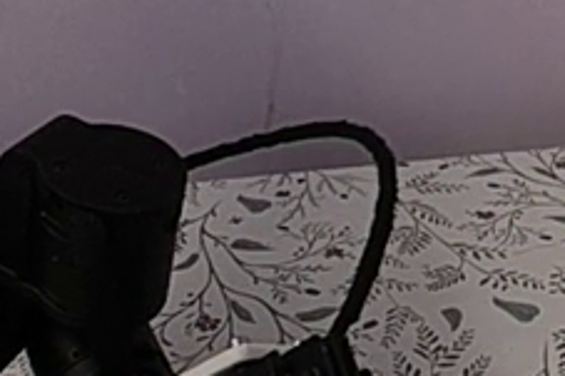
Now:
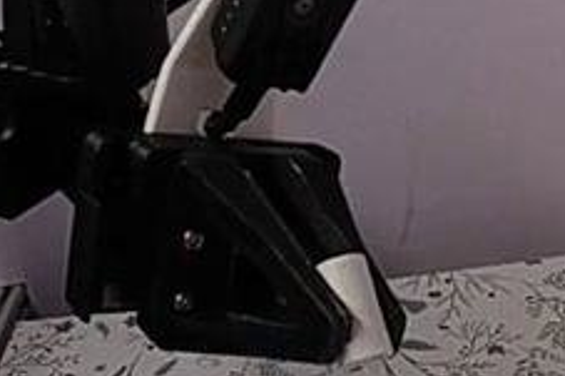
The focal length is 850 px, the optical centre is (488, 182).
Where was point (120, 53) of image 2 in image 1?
moved
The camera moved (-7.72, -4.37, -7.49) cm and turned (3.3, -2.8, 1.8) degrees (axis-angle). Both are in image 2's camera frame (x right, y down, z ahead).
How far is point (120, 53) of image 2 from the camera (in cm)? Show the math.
Same point in image 1: it moved, so can't triangulate
Depth: about 30.9 cm
